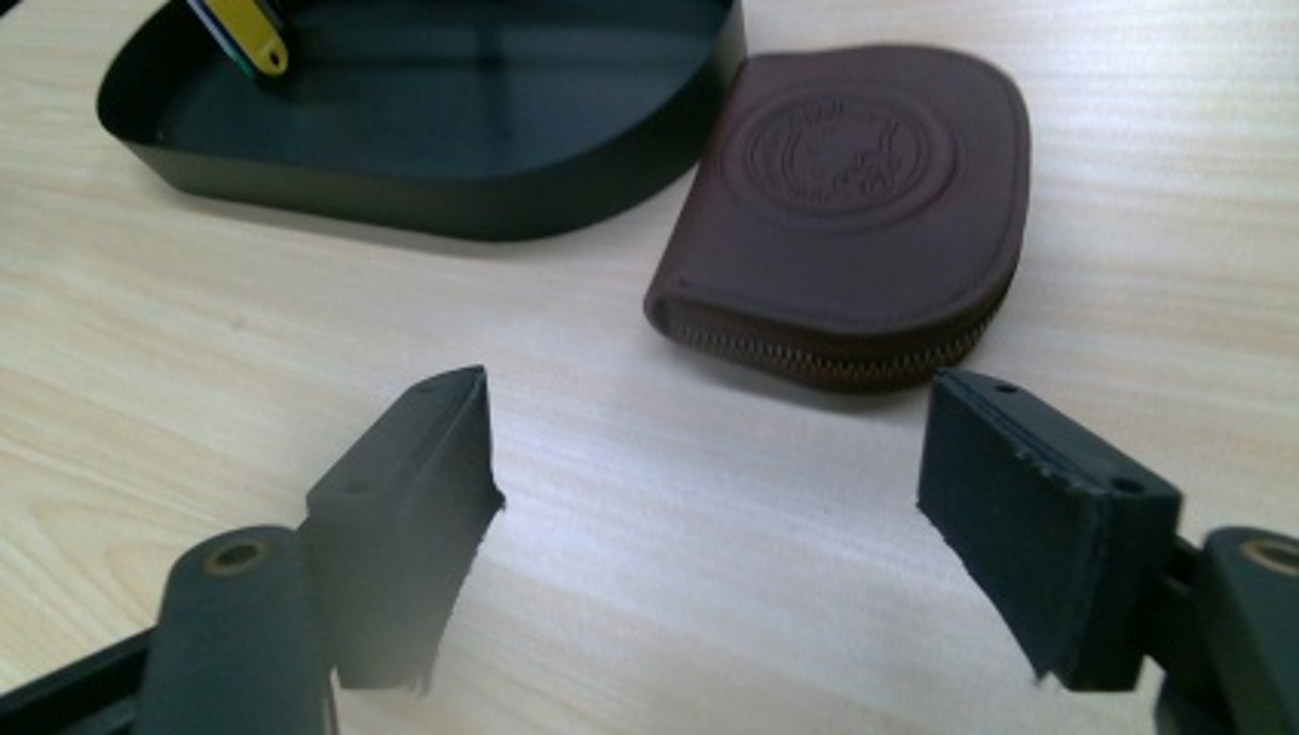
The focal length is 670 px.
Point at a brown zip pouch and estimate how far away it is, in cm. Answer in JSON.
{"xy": [837, 267], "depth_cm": 15.8}
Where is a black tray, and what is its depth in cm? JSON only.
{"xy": [470, 117], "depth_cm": 26.5}
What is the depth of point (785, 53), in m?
0.20
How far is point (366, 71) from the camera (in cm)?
30.1
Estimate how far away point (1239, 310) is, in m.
0.16
